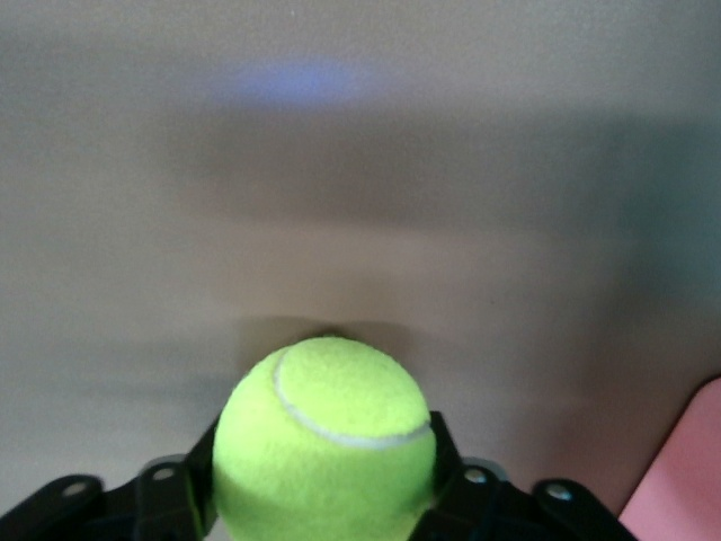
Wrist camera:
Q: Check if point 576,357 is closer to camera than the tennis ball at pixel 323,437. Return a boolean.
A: false
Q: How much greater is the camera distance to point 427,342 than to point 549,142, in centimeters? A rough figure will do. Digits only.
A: 3
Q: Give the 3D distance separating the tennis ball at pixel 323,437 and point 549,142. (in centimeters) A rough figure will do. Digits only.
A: 10
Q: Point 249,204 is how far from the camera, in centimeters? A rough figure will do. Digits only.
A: 12
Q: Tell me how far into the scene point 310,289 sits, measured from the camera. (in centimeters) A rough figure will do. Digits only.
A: 13
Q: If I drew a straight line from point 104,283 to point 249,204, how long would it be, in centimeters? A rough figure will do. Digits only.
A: 5
